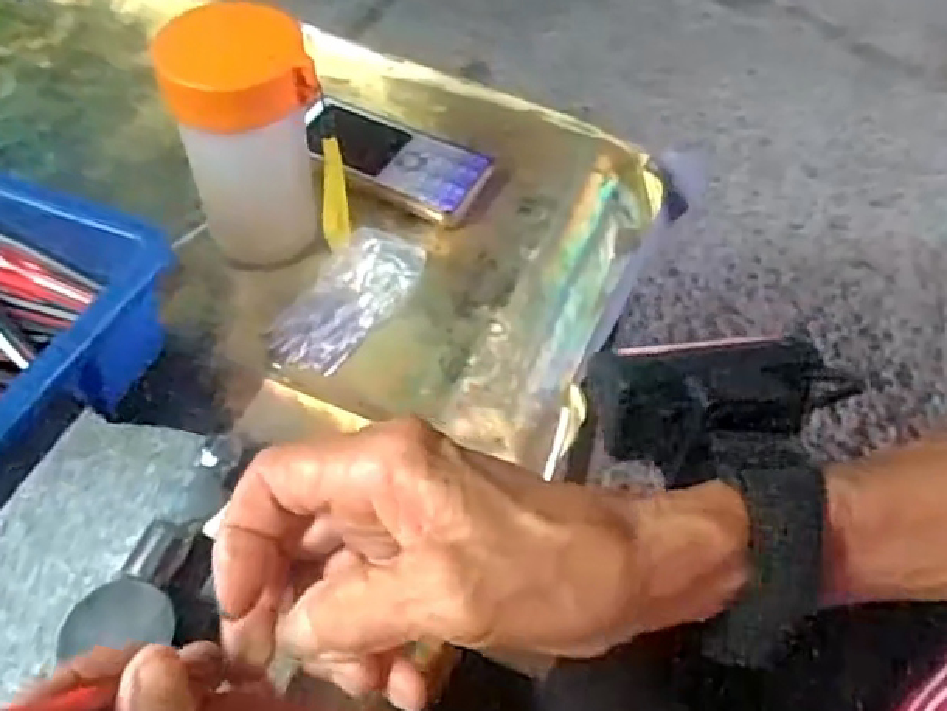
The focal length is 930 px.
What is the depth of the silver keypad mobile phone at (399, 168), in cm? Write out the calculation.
Opposite edges: (305, 119), (486, 185)
Actual size parallel to the image plane ≈ 11.5 cm
Size in pixels = √((486 − 305)² + (185 − 119)²) = 193 px
Distance = focal length × actual size / size in pixels = 930 × 11.5 / 193 = 55.4 cm
